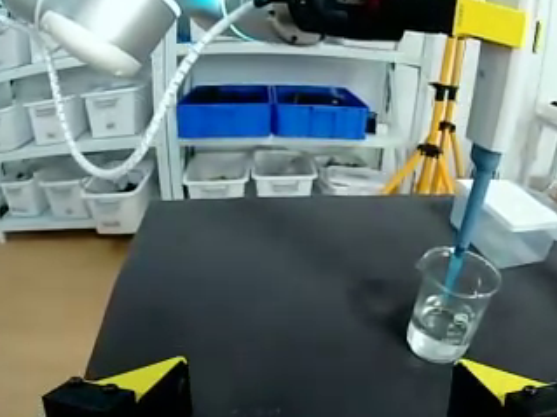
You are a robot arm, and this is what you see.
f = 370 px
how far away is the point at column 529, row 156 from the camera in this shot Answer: 2.18 meters
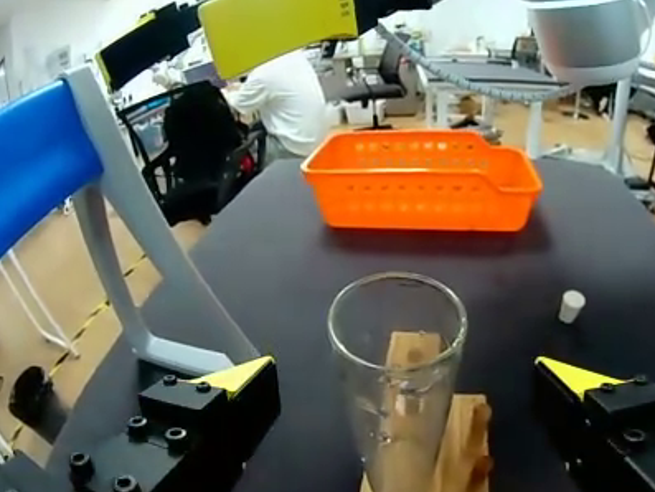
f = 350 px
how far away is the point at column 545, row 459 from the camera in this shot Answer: 0.18 meters
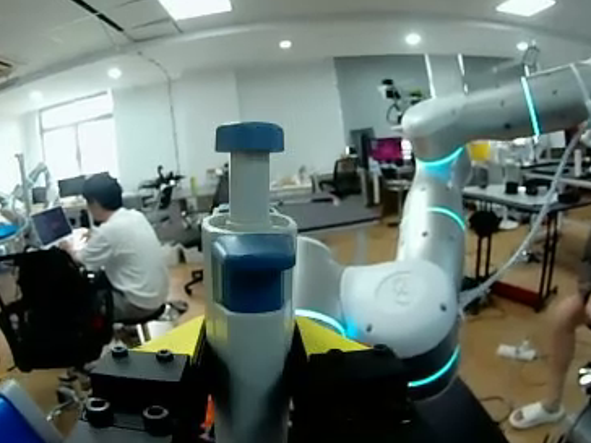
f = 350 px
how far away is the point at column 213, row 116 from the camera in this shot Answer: 4.95 meters
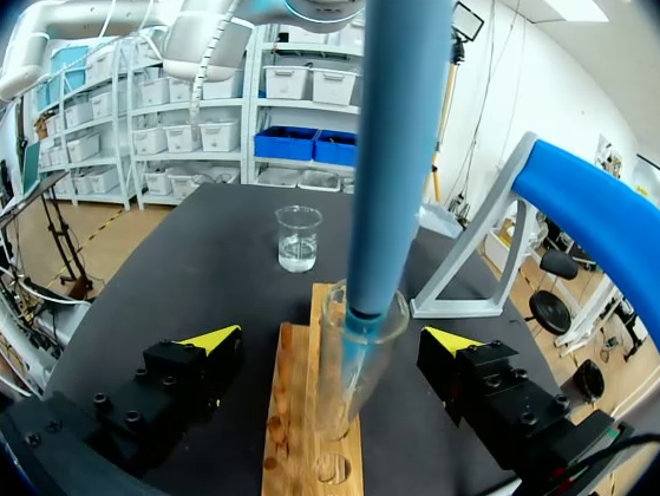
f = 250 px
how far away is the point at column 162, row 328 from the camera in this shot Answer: 0.25 meters
